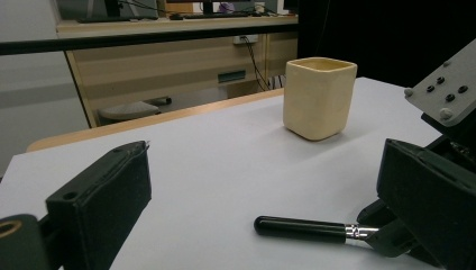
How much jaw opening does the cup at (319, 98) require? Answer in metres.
The cup at (319, 98): about 0.10 metres.
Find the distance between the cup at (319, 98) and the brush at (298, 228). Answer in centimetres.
Straight line: 19 centimetres.
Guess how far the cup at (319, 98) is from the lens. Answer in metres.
I'd estimate 0.34 metres.
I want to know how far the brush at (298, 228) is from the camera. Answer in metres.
It's 0.22 metres away.
